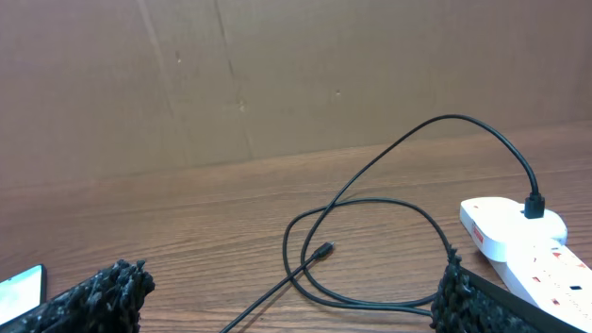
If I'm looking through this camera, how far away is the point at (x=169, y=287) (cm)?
35.6

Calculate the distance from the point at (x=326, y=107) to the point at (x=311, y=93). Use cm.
3.9

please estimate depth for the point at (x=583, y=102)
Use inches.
21.4

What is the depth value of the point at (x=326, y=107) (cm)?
59.4

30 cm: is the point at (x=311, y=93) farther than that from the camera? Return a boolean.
true

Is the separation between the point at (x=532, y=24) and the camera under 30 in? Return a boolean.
true

